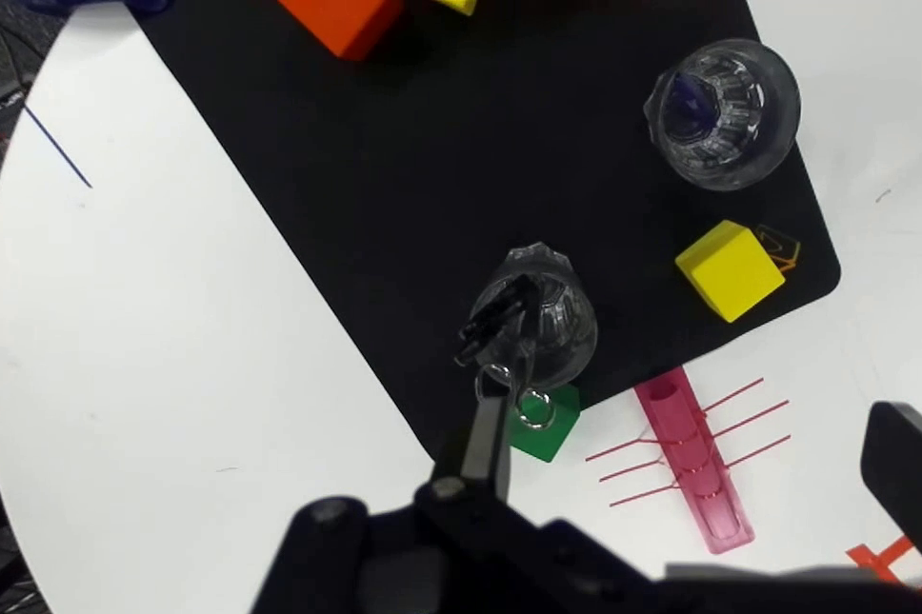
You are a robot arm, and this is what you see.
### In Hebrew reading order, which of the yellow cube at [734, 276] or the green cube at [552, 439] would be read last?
the green cube

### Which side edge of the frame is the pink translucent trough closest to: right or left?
right

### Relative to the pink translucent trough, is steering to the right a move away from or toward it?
toward

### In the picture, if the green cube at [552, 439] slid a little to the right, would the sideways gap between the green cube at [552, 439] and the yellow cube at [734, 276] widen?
no

